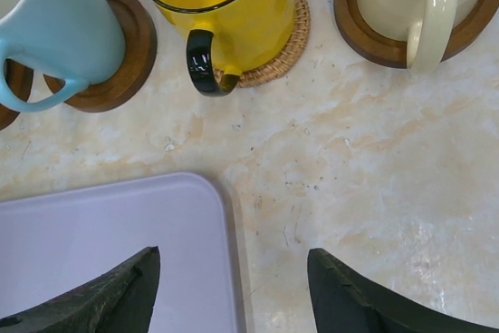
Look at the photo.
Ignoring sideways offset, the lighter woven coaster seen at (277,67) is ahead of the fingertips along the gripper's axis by 16.9 centimeters.
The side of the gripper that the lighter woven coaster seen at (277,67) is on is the right.
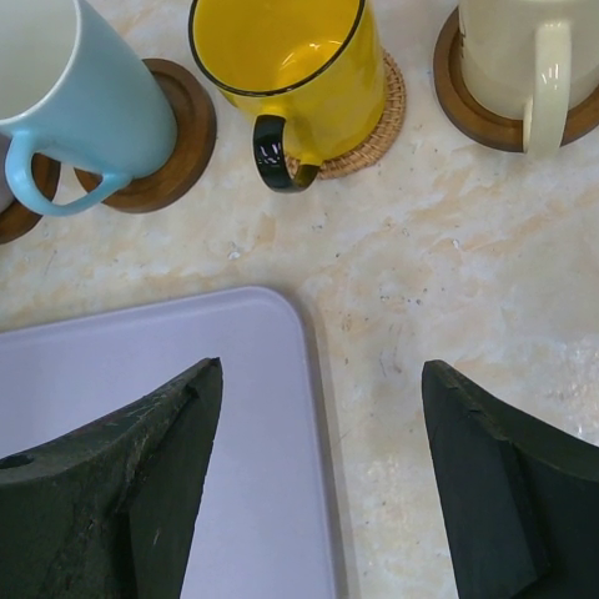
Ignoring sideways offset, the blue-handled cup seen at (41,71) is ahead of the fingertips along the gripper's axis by 19.4 centimeters.
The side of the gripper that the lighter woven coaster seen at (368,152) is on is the right.
